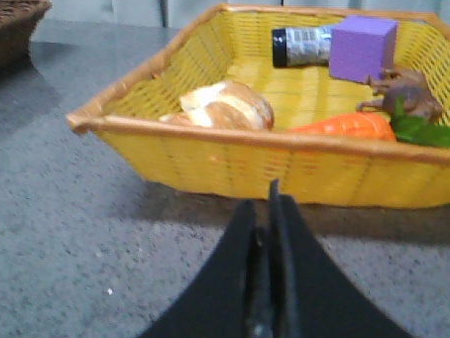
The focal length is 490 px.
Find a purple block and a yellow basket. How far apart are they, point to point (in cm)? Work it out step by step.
Purple block: pixel (364, 40), depth ≈ 52.4 cm
Yellow basket: pixel (225, 45), depth ≈ 60.4 cm
Offset across the image ≈ 15.4 cm
Depth offset = 60.4 - 52.4 = 8.0 cm
Distance = √(offset across the image² + depth offset²) = √(15.4² + 8.0²) = 17.4 cm
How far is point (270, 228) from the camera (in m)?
0.100
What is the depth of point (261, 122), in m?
0.368
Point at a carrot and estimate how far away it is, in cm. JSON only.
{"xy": [362, 124], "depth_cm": 35.6}
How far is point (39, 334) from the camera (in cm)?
23.9
